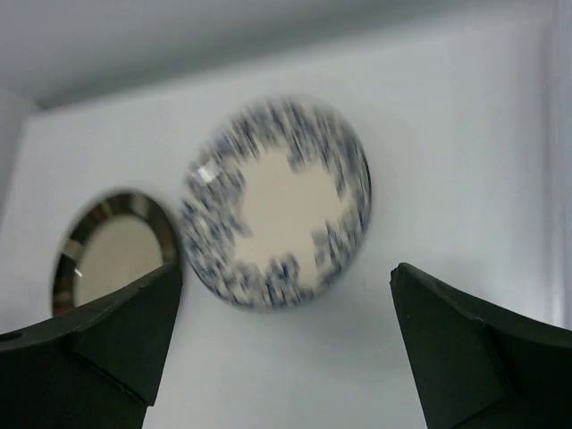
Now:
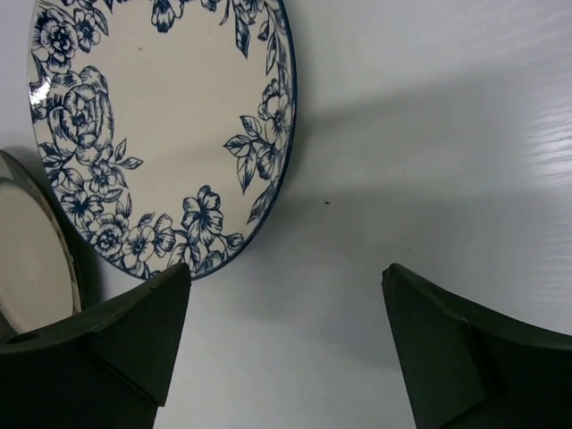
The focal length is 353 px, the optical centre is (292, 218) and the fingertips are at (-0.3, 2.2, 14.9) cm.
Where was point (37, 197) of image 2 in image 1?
[162, 233]
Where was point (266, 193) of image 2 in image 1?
[333, 270]
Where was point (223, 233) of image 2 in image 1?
[297, 286]
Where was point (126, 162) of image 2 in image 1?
[238, 227]
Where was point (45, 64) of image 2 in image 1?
[206, 157]
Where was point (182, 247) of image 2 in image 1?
[263, 287]
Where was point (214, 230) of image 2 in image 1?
[290, 282]
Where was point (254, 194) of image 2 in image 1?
[324, 268]
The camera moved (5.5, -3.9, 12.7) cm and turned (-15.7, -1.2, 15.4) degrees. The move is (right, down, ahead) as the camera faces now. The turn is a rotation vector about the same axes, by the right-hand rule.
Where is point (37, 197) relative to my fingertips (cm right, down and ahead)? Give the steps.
Same point in image 1: (162, 233)
Lens distortion: small
With the camera's turn undone = (162, 233) rotated by (15.7, 1.2, -15.4) degrees = (164, 170)
Disparity in x = 164 - 37 = 127 px
Pixels from centre = 164 - 292 = -128 px
Depth = (focal length * move right - pixels from centre * move ahead) / disparity = (353 * 5.5 - (-128) * 12.7) / 127 = (1941.5 - (-1625.6)) / 127 = 3567.1 / 127 = 28.1 cm
Right of the camera: about -20.6 cm
Down from the camera: about -1.8 cm
From the fingertips = (right, down, depth) - fingertips = (-20.6, -1.8, 28.1) - (-0.3, 2.2, 14.9) = (-20.3, -4.0, 13.2) cm
Between the fingers? no
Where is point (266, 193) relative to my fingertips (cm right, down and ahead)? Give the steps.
Same point in image 1: (333, 270)
Lens distortion: small
With the camera's turn undone = (333, 270) rotated by (15.7, 1.2, -15.4) degrees = (340, 160)
Disparity in x = 340 - 266 = 74 px
Pixels from centre = 340 - 292 = 48 px
Depth = (focal length * move right - pixels from centre * move ahead) / disparity = (353 * 5.5 - 48 * 12.7) / 74 = (1941.5 - 609.6) / 74 = 1331.9 / 74 = 18.0 cm
Right of the camera = (x - centre x) * depth / focal length = (266 - 292) * 18.0 / 353 = -1.3 cm
Down from the camera = (y - centre y) * depth / focal length = (193 - 218) * 18.0 / 353 = -1.3 cm
From the fingertips = (right, down, depth) - fingertips = (-1.3, -1.3, 18.0) - (-0.3, 2.2, 14.9) = (-1.0, -3.5, 3.1) cm
Between the fingers? no
